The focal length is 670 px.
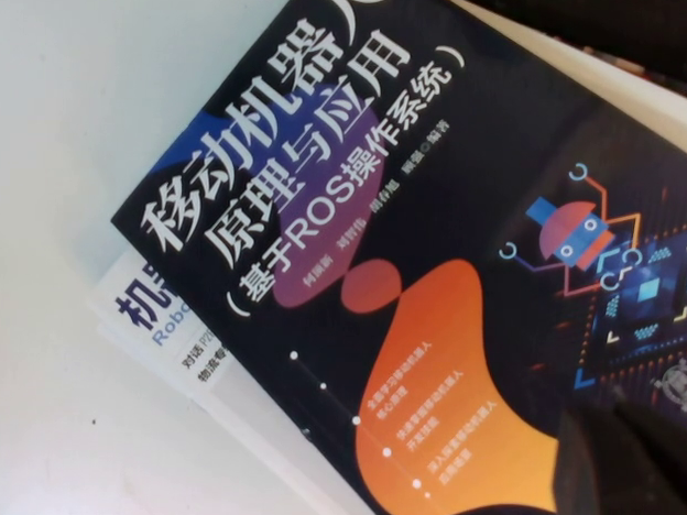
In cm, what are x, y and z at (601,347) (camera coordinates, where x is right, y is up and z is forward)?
(9.2, -3.2, 24.0)

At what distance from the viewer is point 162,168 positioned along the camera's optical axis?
32.1 centimetres

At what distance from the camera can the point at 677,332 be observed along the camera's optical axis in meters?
0.233

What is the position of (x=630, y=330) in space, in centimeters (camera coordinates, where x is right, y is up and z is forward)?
(10.2, -2.6, 23.8)

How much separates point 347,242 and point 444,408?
0.259 ft

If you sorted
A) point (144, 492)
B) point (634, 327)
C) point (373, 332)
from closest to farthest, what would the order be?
point (634, 327) → point (373, 332) → point (144, 492)

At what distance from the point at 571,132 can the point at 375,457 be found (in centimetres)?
14.6

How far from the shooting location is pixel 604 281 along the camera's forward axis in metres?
0.245

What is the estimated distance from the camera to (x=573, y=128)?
0.261 m

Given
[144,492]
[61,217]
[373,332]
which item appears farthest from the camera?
[61,217]

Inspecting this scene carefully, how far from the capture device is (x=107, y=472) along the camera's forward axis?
1.194 ft

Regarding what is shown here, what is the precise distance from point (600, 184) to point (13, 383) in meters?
0.341

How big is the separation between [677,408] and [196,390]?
0.682 feet

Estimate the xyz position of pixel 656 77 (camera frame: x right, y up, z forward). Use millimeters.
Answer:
(128, 74, 277)

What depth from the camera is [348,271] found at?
27.8 centimetres

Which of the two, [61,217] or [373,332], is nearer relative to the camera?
[373,332]

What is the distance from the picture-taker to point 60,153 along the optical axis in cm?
42.6

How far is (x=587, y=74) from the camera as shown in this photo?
274mm

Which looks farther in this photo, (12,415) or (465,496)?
(12,415)

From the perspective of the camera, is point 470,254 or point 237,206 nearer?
point 470,254

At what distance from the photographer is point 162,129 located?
40.5 centimetres

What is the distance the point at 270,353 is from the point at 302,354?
0.050 ft

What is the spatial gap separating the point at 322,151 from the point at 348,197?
0.026 m
